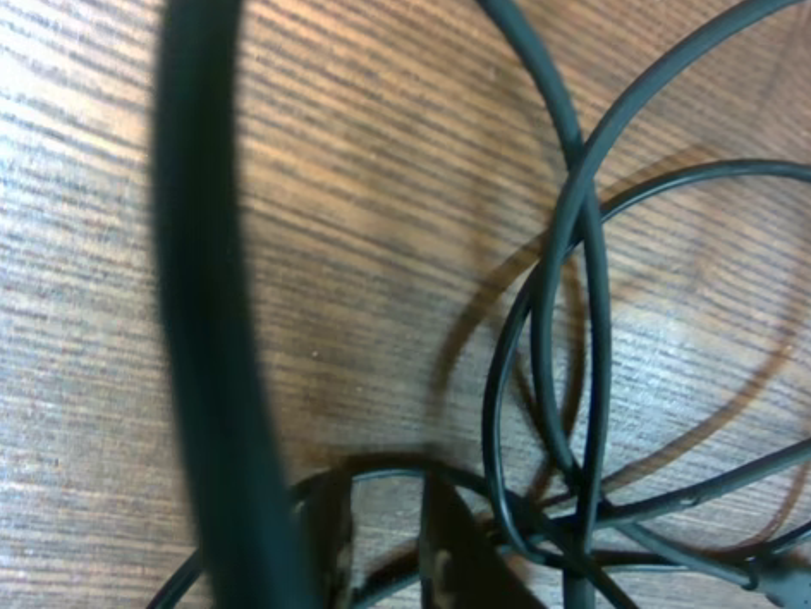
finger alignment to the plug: Right 11.7 cm, then down 6.9 cm
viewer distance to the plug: 15.7 cm
